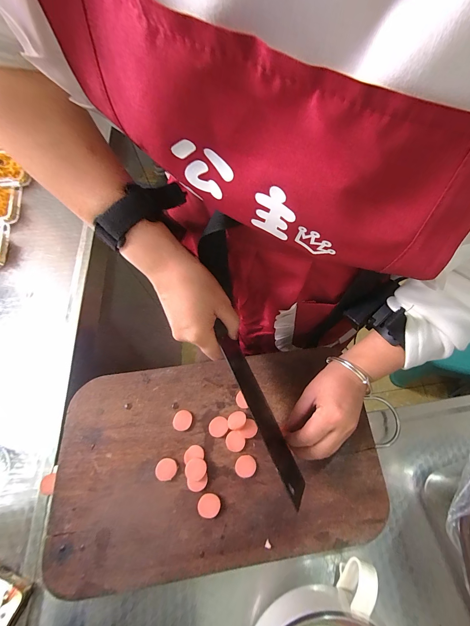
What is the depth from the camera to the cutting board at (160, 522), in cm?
31.9
